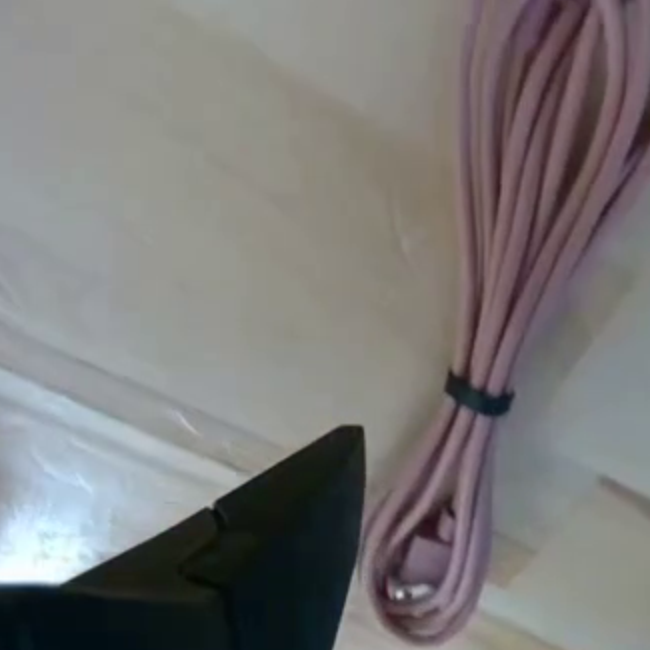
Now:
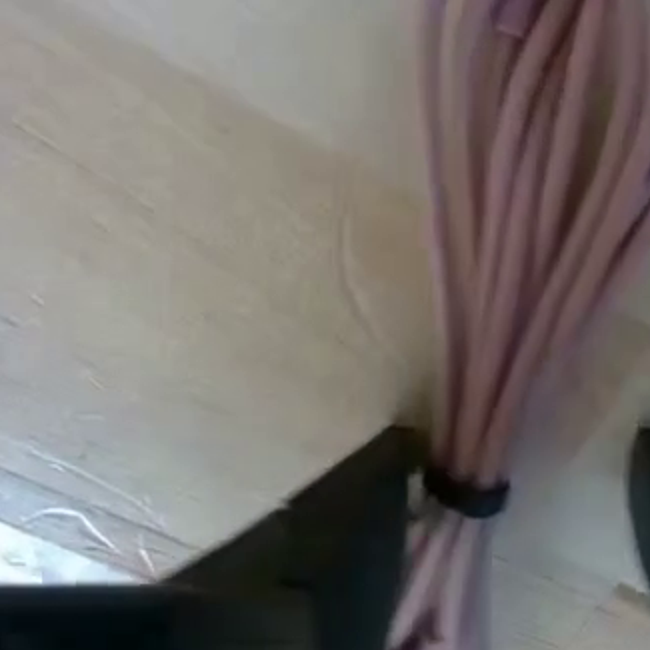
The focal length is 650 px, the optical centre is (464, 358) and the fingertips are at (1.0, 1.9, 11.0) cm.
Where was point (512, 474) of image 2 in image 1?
[517, 385]
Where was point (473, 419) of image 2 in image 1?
[486, 343]
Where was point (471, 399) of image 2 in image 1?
[485, 327]
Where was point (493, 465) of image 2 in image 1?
[501, 377]
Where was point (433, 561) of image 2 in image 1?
[450, 452]
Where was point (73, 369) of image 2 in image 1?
[175, 294]
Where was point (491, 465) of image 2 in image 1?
[499, 377]
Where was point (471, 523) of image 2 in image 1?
[482, 421]
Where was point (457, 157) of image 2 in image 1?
[481, 138]
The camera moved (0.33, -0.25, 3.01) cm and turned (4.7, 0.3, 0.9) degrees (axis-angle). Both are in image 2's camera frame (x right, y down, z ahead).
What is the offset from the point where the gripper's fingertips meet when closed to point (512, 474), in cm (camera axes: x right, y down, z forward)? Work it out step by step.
In image 1: (517, 385)
Lens distortion: small
Corrected for the turn = (517, 385) rotated by (-4.7, -0.3, -0.9) degrees = (515, 438)
Parallax in y = 438 - 474 = -36 px
Pixels from centre = 438 - 358 = 80 px
Depth = (focal length * move down - pixels from centre * move ahead) / parallax = (650 * (-0.25) - 80 * 3.01) / (-36) = (-162.5 - 240.8) / (-36) = -403.3 / (-36) = 11.2 cm
Right of the camera = (x - centre x) * depth / focal length = (512 - 464) * 11.2 / 650 = 0.8 cm
Down from the camera = (y - centre y) * depth / focal length = (474 - 358) * 11.2 / 650 = 2.0 cm
Offset = (right, down, depth) - fingertips = (0.8, 2.0, 11.2) - (1.0, 1.9, 11.0) = (-0.2, 0.1, 0.2) cm
Between the fingers? yes
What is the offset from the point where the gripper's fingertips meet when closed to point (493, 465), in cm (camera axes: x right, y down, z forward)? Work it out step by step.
In image 1: (501, 377)
Lens distortion: small
Corrected for the turn = (501, 377) rotated by (-4.7, -0.3, -0.9) degrees = (499, 430)
Parallax in y = 430 - 465 = -35 px
Pixels from centre = 430 - 358 = 72 px
Depth = (focal length * move down - pixels from centre * move ahead) / parallax = (650 * (-0.25) - 72 * 3.01) / (-35) = (-162.5 - 216.72) / (-35) = -379.22 / (-35) = 10.8 cm
Right of the camera = (x - centre x) * depth / focal length = (493 - 464) * 10.8 / 650 = 0.5 cm
Down from the camera = (y - centre y) * depth / focal length = (465 - 358) * 10.8 / 650 = 1.8 cm
Offset = (right, down, depth) - fingertips = (0.5, 1.8, 10.8) - (1.0, 1.9, 11.0) = (-0.5, -0.1, -0.2) cm
Between the fingers? yes
